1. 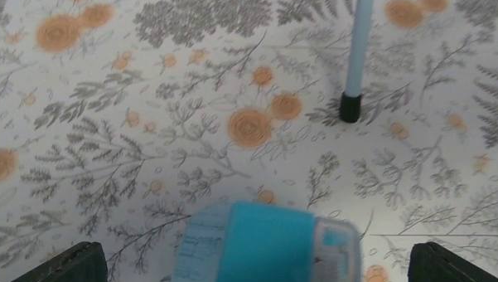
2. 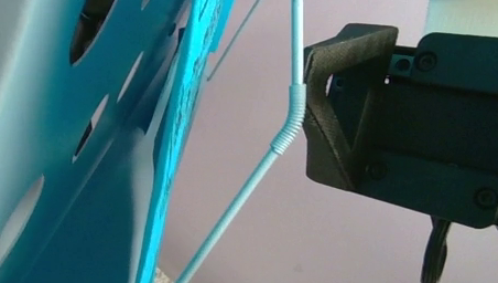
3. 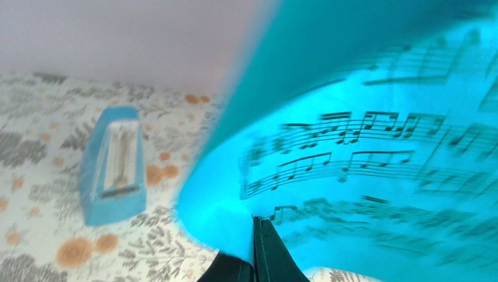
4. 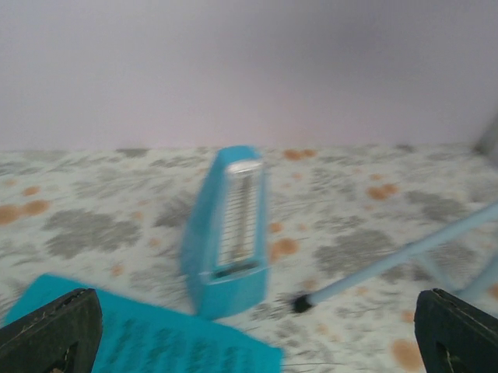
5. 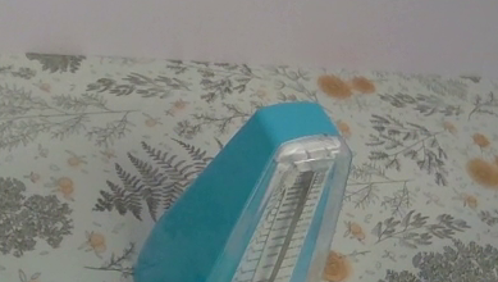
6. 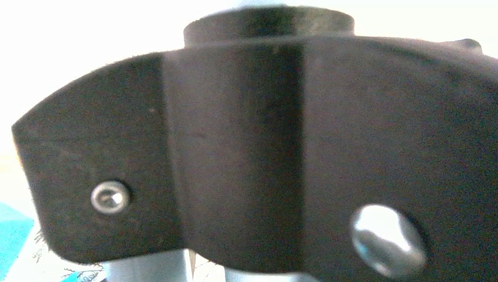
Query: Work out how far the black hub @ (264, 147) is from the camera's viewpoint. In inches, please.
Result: Around 2 in.
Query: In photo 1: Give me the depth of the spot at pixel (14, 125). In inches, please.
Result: Around 13 in.
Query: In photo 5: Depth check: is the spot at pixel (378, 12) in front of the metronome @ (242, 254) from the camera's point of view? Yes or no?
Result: No.
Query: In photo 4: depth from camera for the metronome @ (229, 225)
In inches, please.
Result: 13 in or so.
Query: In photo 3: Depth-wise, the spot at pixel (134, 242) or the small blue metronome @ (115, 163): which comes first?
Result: The nearer one is the small blue metronome @ (115, 163).
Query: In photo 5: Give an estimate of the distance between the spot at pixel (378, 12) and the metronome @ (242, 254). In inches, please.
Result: 16 in or so.
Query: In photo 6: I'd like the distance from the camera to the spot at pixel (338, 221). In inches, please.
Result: 2 in from the camera.
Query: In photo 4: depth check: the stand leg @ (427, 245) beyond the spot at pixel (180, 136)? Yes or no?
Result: No.
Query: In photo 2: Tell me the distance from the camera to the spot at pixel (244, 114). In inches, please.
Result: 30 in.
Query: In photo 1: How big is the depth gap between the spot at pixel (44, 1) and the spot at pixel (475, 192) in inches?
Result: Roughly 3 in farther from the camera.
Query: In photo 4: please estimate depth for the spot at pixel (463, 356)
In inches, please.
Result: Somewhere near 3 in.
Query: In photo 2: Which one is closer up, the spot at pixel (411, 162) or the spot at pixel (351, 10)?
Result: The spot at pixel (411, 162) is closest.
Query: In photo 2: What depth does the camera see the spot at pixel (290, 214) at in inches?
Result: Somewhere near 30 in.
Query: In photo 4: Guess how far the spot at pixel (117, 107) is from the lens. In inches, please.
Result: That's 22 in.
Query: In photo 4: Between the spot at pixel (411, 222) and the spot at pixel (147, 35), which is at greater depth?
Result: The spot at pixel (411, 222), it's more distant.
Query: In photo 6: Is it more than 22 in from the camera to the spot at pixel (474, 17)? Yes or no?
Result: No.
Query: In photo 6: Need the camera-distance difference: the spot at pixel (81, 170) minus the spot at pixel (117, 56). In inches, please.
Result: That's about -9 in.
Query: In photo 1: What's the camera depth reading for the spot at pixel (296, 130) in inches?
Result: 13 in from the camera.
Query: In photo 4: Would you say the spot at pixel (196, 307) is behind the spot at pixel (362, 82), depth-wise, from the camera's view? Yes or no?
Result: No.
